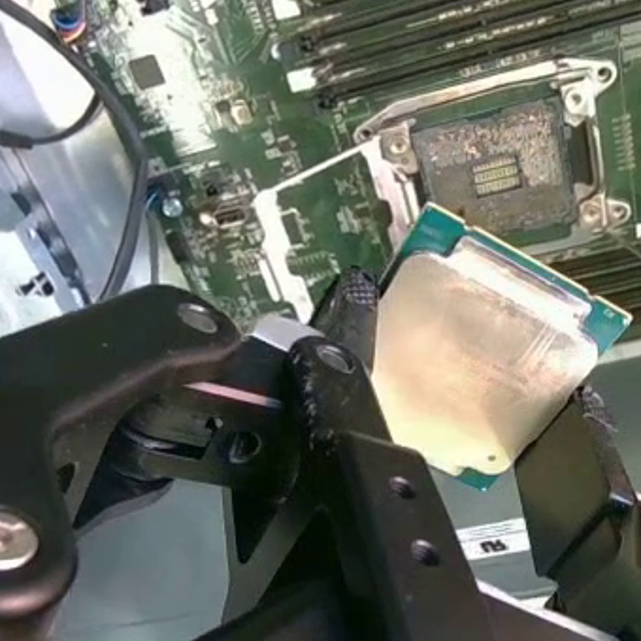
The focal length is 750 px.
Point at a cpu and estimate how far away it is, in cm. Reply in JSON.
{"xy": [483, 361], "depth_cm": 14.3}
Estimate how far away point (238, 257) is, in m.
0.327
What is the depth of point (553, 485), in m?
0.141
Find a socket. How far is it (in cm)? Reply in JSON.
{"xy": [496, 168], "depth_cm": 30.0}
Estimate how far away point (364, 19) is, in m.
0.268
